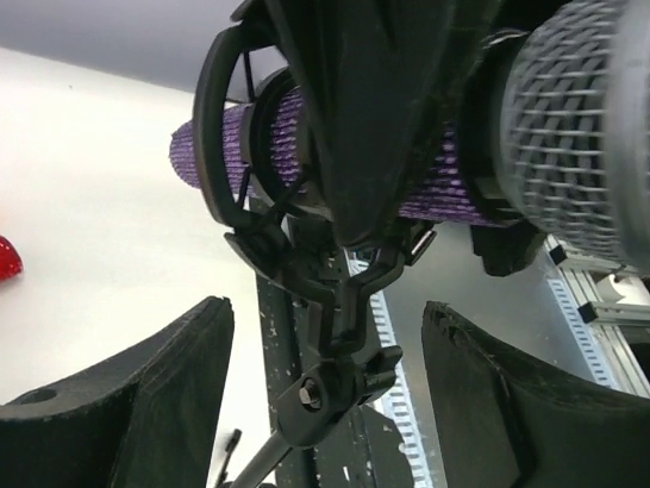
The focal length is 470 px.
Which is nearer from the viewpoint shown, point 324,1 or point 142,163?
point 324,1

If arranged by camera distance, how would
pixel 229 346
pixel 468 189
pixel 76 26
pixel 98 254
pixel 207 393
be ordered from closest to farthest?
pixel 468 189 < pixel 207 393 < pixel 229 346 < pixel 98 254 < pixel 76 26

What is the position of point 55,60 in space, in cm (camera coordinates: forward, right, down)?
(60.0, -34.4, -23.5)

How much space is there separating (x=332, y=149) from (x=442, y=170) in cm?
2.4

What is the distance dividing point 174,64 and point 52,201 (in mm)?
322

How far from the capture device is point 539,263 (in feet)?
2.568

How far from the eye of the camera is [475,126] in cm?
8.5

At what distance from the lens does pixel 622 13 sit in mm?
60

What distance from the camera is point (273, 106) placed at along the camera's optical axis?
13.9 centimetres

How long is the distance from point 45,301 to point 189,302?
129 mm

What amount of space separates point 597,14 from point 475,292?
646 millimetres

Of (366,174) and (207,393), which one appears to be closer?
(366,174)

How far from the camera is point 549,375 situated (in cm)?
8.3

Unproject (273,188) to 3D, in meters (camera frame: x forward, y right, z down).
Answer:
(0.138, -0.015, -0.016)

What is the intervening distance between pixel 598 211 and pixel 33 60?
27.28 inches

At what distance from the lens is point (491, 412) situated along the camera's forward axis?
0.268 ft

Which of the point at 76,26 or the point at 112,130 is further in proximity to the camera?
the point at 76,26

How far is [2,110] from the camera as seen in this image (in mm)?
524

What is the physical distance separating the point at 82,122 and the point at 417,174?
1.899ft

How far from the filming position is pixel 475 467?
90 millimetres

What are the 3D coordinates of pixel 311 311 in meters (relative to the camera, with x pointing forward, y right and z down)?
(0.148, -0.004, 0.021)

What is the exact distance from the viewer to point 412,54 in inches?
3.22

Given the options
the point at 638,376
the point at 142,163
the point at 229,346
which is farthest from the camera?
the point at 638,376
